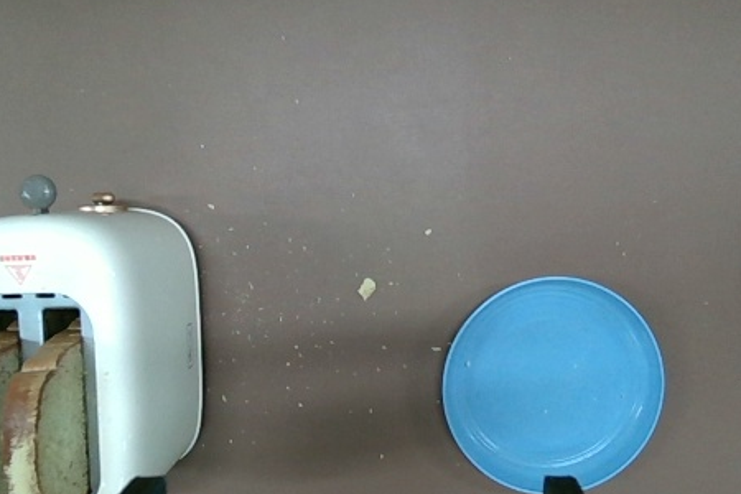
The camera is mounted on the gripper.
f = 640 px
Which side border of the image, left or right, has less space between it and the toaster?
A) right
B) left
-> B
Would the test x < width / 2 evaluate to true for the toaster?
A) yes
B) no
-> A
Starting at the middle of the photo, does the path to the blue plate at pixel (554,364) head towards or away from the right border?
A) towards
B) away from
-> A
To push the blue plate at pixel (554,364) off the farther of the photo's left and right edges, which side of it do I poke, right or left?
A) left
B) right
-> B
